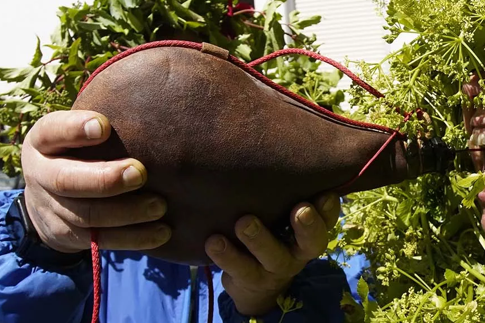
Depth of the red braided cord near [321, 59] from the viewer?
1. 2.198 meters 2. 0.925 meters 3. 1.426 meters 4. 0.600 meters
4.

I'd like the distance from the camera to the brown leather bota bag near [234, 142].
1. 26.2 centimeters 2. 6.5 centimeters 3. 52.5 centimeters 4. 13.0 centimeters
3.

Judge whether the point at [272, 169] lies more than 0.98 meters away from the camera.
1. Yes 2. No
2.

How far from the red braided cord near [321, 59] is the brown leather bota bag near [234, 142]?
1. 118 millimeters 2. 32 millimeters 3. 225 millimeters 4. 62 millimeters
1.

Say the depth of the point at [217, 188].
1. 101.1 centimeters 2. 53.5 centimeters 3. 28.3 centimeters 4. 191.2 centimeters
2.

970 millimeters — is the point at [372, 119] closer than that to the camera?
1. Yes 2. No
1.

